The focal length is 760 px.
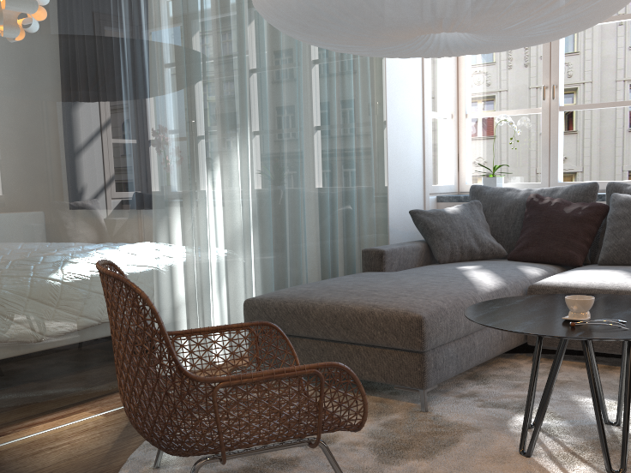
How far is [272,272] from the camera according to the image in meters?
3.96

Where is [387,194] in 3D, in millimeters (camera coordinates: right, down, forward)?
(461, -262, 4823)

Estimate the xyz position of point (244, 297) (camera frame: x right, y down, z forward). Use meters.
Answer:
(-0.35, 0.31, 3.80)

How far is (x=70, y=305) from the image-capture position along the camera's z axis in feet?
9.91

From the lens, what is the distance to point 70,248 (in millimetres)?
3021

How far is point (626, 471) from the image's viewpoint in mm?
2271

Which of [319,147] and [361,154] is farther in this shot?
[361,154]

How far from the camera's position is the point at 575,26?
111 inches

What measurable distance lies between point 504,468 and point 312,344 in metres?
1.16

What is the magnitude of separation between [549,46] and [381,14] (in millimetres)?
2883

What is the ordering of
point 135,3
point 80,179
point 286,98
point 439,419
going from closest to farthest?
point 439,419
point 80,179
point 135,3
point 286,98

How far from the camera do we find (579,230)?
4.19m

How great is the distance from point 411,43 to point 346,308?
1.10 m

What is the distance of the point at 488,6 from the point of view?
248 cm

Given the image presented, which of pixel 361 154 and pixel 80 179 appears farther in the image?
pixel 361 154

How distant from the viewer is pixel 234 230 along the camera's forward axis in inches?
147

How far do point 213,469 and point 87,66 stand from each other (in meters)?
1.66

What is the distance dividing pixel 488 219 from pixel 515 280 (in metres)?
1.00

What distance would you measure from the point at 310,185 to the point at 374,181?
628 millimetres

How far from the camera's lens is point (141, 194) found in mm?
3288

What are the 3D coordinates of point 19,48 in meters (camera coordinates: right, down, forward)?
(-1.07, -0.68, 2.85)

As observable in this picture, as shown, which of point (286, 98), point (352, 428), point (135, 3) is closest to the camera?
point (352, 428)

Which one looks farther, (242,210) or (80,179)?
(242,210)
